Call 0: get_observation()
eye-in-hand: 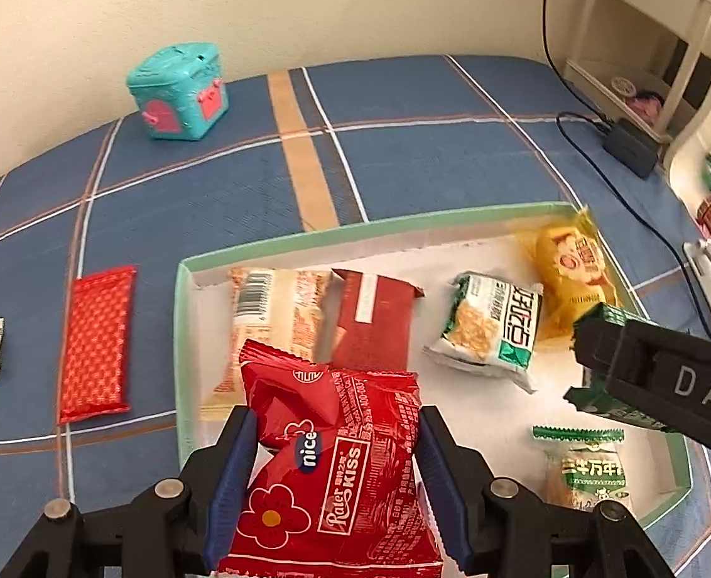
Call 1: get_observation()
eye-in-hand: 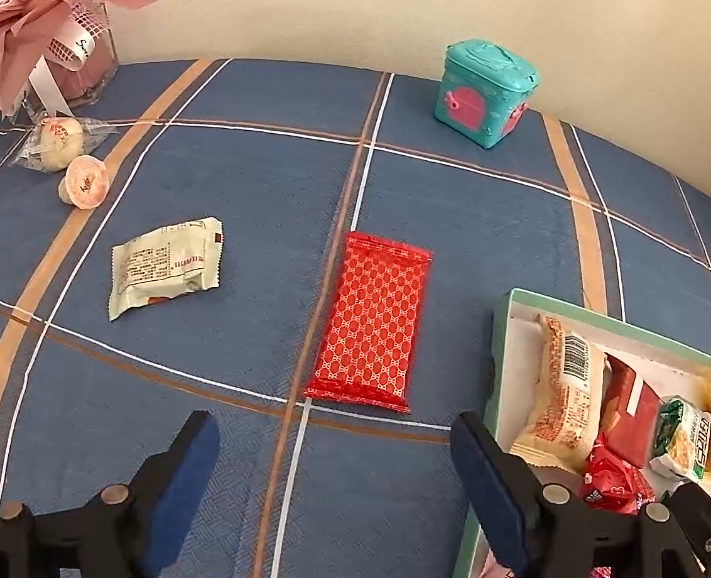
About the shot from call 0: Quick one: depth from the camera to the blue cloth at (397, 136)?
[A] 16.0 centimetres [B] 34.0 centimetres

[B]

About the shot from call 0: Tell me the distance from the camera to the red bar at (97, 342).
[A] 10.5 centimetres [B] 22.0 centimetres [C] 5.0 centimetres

[B]

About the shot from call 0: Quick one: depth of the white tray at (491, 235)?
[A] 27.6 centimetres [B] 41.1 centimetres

[A]

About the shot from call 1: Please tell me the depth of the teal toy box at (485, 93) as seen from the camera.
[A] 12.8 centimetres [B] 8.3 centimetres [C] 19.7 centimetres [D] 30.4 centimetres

[D]

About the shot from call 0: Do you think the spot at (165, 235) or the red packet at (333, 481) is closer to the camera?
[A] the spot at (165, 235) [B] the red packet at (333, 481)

[B]

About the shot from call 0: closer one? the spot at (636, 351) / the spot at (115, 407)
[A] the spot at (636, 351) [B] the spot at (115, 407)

[A]

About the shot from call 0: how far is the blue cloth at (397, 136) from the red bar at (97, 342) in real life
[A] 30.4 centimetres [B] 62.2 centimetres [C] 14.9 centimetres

[A]

